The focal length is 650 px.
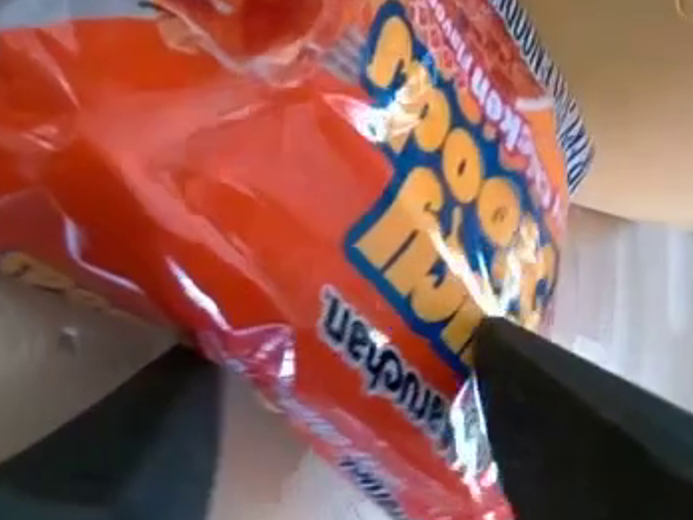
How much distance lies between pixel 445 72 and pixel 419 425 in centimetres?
5.5

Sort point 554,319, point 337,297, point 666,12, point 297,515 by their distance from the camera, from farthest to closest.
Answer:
point 554,319
point 666,12
point 297,515
point 337,297

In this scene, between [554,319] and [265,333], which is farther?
[554,319]

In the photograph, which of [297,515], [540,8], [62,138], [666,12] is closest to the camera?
[62,138]

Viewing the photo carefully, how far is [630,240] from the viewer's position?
1.086ft

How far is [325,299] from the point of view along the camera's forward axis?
8.6 centimetres

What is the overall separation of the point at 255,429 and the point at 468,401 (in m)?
0.043

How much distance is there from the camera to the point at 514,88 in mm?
124

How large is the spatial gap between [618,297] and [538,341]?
23.4 cm

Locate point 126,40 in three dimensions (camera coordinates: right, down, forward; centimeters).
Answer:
(-2.5, -2.5, 7.2)

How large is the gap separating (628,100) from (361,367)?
0.137 meters

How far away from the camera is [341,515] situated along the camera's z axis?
0.472ft

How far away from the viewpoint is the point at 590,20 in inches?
7.62

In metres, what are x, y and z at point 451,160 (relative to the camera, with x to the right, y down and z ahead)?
(0.016, -0.016, 0.104)

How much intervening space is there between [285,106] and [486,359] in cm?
4.9

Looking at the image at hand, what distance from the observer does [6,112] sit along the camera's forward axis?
66mm

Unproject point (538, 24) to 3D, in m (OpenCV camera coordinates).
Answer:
(0.058, -0.072, 0.204)

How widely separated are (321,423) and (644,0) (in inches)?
6.11

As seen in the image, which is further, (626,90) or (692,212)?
(692,212)

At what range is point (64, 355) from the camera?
0.304 feet

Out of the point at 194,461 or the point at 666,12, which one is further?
the point at 666,12

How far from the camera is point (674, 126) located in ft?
0.603

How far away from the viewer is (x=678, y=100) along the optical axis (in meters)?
0.180
